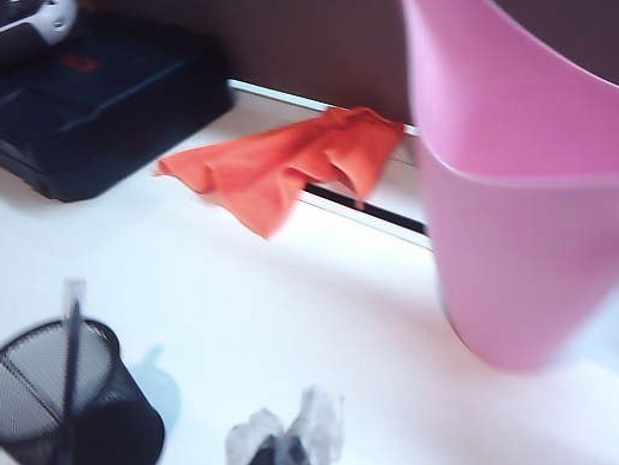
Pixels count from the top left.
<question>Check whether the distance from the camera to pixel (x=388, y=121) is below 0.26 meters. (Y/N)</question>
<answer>N</answer>
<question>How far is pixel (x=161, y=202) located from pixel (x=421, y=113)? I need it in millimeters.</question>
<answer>about 384 millimeters</answer>
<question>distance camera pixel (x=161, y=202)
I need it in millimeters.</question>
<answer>about 609 millimeters</answer>
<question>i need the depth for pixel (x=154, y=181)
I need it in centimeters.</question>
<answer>about 64.0 centimeters</answer>
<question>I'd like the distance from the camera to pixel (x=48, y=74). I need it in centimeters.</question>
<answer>about 68.8 centimeters</answer>
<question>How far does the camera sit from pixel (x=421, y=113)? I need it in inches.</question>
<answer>about 11.8 inches</answer>
